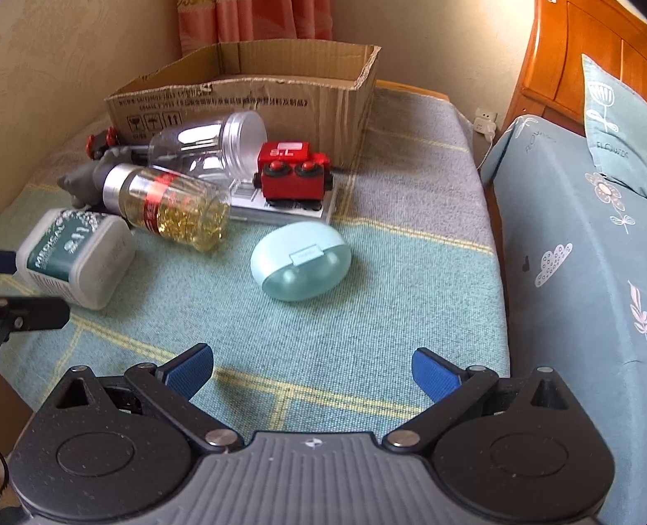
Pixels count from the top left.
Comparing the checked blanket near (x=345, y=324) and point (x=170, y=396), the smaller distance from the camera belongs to point (x=170, y=396).
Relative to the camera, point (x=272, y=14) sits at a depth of 576 mm.
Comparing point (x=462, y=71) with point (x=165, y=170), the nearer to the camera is point (x=165, y=170).
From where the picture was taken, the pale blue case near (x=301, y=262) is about 167 mm away.
